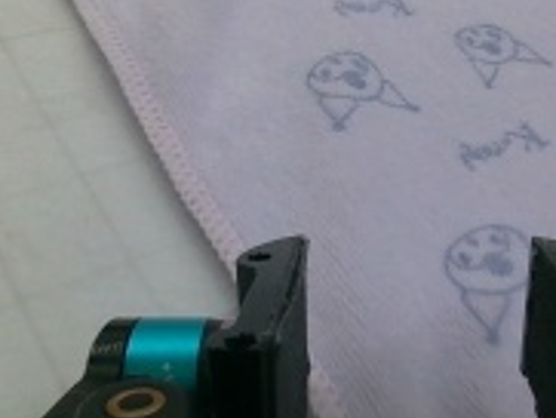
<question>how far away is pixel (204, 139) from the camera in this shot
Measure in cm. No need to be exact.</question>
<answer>15 centimetres</answer>
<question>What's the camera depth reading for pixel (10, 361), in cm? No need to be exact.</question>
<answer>11 centimetres</answer>
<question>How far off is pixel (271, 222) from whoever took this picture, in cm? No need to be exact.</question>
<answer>13 centimetres</answer>
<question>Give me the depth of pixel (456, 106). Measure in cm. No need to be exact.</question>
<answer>18 centimetres</answer>
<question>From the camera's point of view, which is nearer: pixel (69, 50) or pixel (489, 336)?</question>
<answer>Pixel (489, 336)</answer>
